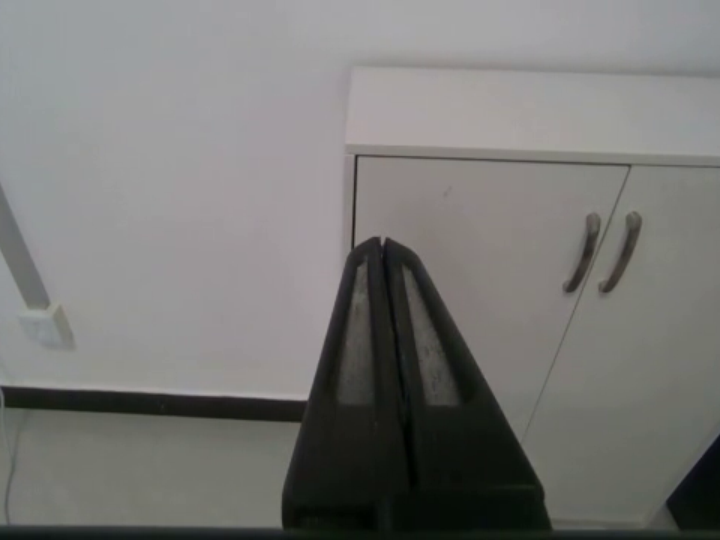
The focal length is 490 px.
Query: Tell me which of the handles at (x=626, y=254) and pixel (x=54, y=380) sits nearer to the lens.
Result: the handles at (x=626, y=254)
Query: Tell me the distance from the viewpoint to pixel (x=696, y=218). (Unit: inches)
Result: around 16.8 in
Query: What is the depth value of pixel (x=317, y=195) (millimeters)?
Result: around 687 mm
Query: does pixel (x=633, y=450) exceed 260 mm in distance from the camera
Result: yes
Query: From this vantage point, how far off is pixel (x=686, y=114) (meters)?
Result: around 0.478 m
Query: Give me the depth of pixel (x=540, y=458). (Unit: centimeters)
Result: around 63.2 cm
